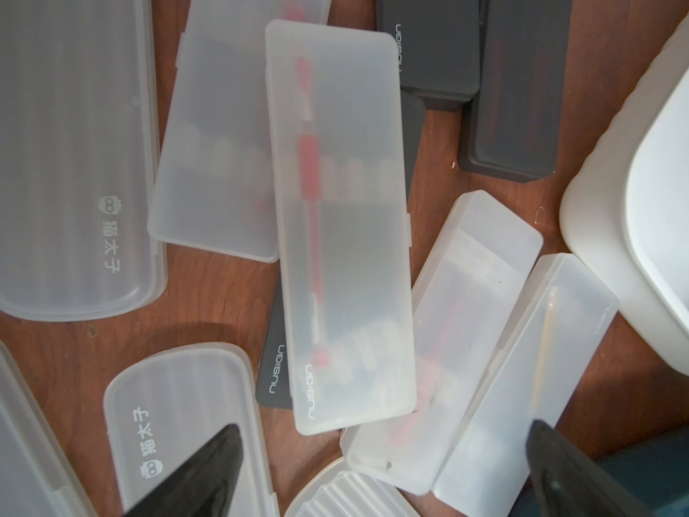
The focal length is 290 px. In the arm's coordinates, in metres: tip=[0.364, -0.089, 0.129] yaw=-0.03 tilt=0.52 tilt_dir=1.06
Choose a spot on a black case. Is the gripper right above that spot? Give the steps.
Black case: at (274, 372)
Where the gripper would land: (356, 358)
Error right in the image ≈ -0.045 m
Error up in the image ≈ -0.011 m
Image right, in the arm's axes = (cos(yaw), sin(yaw)) = (cos(-0.03), sin(-0.03)) = (1.000, -0.030)
Image up, in the arm's axes = (-sin(yaw), cos(yaw)) = (0.030, 1.000)
Move = error right · image right + error up · image up = -0.045 · (1.000, -0.030) + (-0.011) · (0.030, 1.000) = (-0.045, -0.010) m
Target = tip + move = (0.364, -0.089) + (-0.045, -0.010) = (0.319, -0.099) m
Length of the move = √((-0.045)² + (-0.010)²) = 0.046 m
Lined up (within 0.02 m)? 0.046 ≥ 0.02, so no
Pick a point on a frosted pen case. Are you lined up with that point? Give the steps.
Frosted pen case: at (342, 233)
Where the gripper would land: (356, 358)
Error right in the image ≈ -0.007 m
Error up in the image ≈ 0.065 m
Image right, in the arm's axes = (cos(yaw), sin(yaw)) = (cos(-0.03), sin(-0.03)) = (1.000, -0.030)
Image up, in the arm's axes = (-sin(yaw), cos(yaw)) = (0.030, 1.000)
Move = error right · image right + error up · image up = -0.007 · (1.000, -0.030) + 0.065 · (0.030, 1.000) = (-0.005, 0.065) m
Target = tip + move = (0.364, -0.089) + (-0.005, 0.065) = (0.359, -0.024) m
Length of the move = √((-0.005)² + 0.065²) = 0.065 m
Lined up (within 0.02 m)? 0.065 ≥ 0.02, so no
